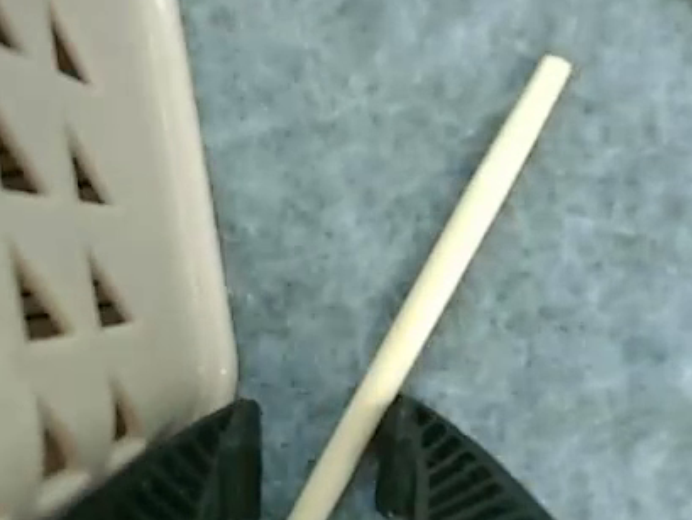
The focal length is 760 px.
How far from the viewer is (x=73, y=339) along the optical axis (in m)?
0.09

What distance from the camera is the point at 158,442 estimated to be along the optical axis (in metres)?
0.10

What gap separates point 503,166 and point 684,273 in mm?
29

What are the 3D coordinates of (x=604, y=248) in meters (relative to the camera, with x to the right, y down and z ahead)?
(0.037, -0.002, 0.113)

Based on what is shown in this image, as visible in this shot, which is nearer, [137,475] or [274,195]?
[137,475]

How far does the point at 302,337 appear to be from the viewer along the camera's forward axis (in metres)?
0.12

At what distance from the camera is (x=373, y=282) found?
0.390 feet

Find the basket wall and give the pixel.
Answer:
(9,219)

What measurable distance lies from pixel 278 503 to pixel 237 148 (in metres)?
0.06

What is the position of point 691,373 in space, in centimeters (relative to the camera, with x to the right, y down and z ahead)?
(4.9, 1.6, 11.1)

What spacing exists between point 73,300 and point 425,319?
5.1 centimetres

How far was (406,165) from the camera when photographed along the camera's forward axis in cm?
11.7

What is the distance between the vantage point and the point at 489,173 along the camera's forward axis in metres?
0.11

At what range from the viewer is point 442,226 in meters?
0.12

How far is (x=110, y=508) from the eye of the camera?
3.56 inches

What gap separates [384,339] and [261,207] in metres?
0.03

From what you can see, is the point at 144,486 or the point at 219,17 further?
the point at 219,17
